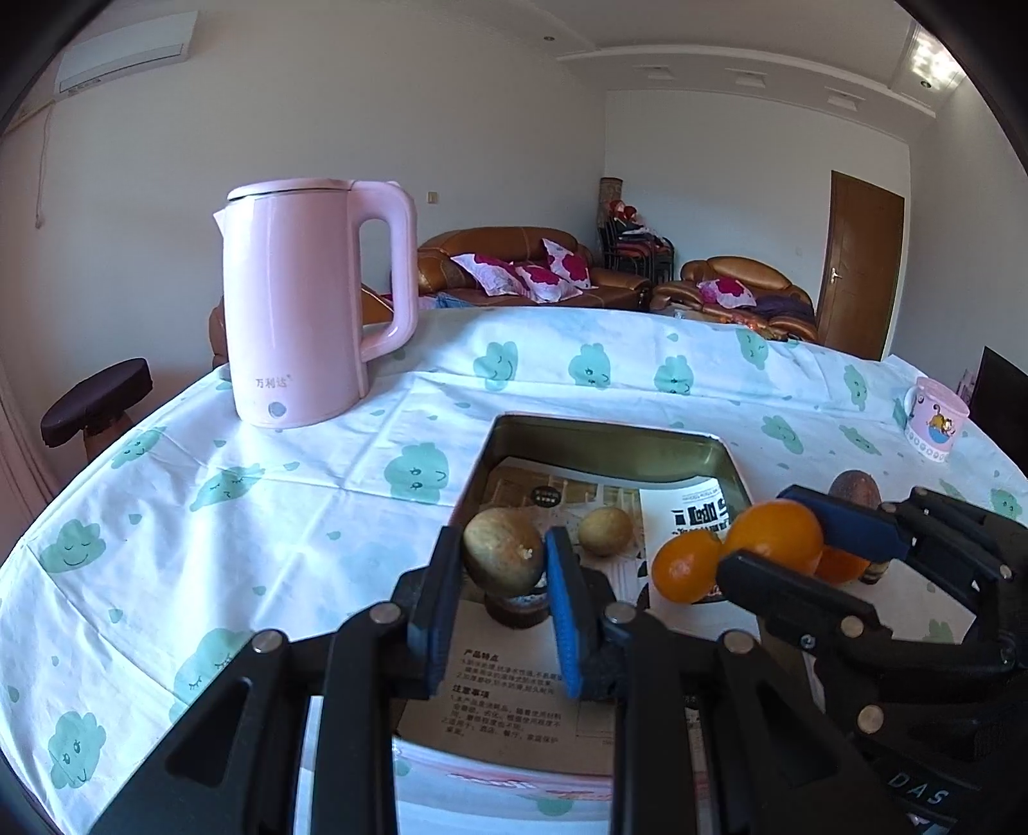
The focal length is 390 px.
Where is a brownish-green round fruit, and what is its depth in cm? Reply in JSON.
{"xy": [505, 561], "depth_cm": 10.6}
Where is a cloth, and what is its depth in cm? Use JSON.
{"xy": [212, 528], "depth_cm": 20.1}
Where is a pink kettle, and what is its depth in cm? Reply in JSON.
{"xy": [297, 346], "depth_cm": 29.4}
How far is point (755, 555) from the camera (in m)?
0.093
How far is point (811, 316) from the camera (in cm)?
257.2
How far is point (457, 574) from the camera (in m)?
0.104
